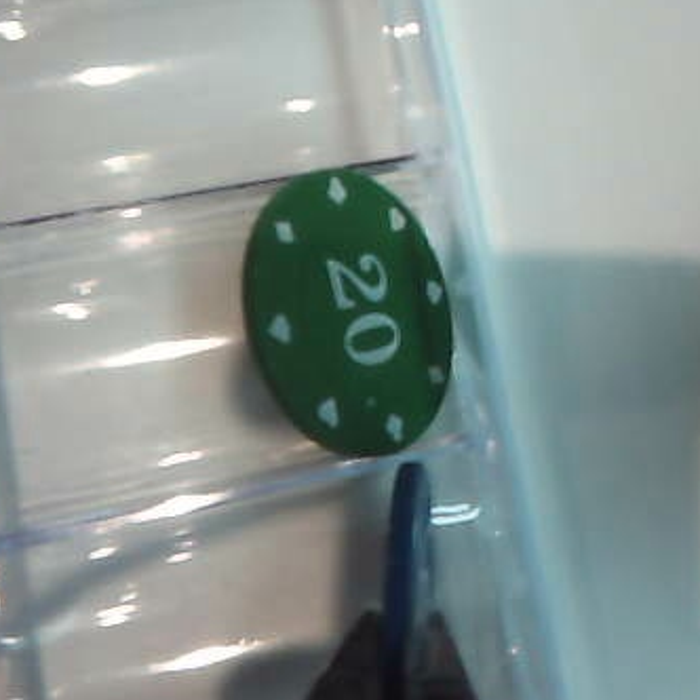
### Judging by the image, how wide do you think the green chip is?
2.9 cm

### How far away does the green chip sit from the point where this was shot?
13.1 cm

